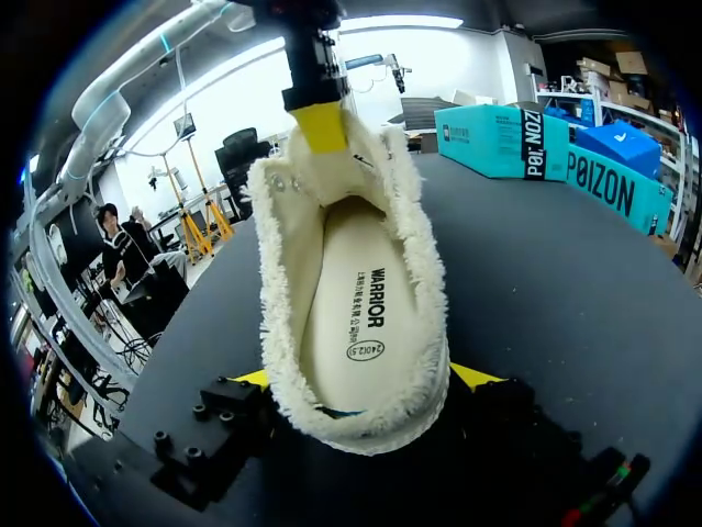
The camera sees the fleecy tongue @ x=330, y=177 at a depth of 15.0 cm.
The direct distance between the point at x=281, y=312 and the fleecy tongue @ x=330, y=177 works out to 10.2 cm.
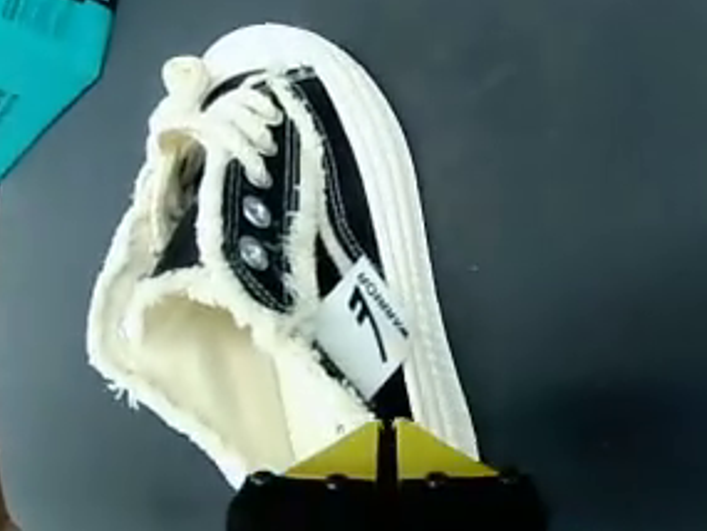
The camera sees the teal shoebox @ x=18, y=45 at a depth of 37.6 cm.
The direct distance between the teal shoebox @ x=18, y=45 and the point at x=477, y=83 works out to 41.6 cm.
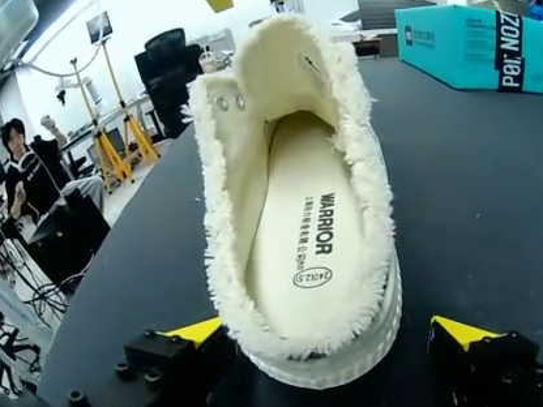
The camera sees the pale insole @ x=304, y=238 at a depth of 11.6 cm.
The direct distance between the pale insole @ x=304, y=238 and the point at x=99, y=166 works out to 357.3 cm.
